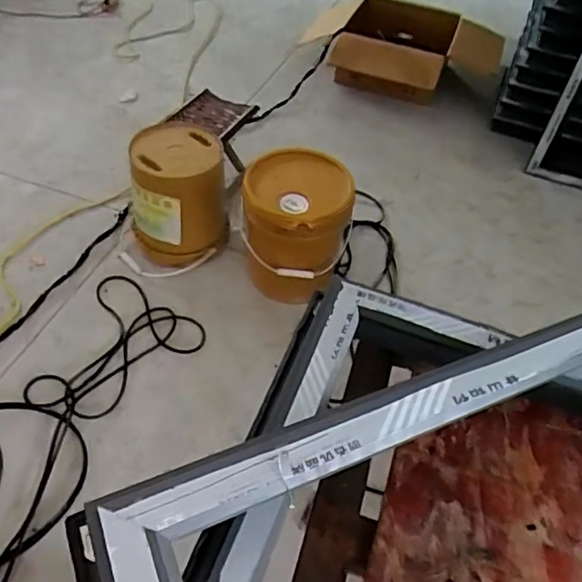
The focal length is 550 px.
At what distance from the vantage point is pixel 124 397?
1.493m

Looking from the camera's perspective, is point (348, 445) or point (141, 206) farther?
point (141, 206)

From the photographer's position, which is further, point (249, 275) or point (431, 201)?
point (431, 201)

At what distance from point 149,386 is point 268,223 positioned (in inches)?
21.93

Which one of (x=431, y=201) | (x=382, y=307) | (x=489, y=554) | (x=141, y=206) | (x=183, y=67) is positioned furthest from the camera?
(x=183, y=67)

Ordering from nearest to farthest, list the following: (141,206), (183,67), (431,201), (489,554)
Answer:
(489,554), (141,206), (431,201), (183,67)

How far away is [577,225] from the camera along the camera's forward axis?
2149mm

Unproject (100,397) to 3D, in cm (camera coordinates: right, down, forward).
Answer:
(-49.7, 27.7, 144.8)

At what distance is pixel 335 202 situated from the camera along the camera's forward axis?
1.418 m

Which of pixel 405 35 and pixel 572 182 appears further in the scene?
pixel 405 35

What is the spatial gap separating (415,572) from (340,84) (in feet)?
7.256

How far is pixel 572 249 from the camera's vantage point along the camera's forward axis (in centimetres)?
214.9

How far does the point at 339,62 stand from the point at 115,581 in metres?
2.323

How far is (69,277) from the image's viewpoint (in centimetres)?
163.8

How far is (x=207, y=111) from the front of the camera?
6.039ft

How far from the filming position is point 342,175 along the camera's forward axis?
145.3 centimetres

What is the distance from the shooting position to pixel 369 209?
1.949 m

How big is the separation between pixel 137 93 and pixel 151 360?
1341 mm

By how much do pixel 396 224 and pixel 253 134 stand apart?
0.761 m

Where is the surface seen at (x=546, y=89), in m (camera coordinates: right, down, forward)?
(0.996, -0.783, 2.139)

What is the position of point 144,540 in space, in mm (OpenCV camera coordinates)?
(-101, 172, 383)

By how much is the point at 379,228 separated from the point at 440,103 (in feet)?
2.907

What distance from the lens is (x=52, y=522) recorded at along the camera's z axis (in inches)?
49.21
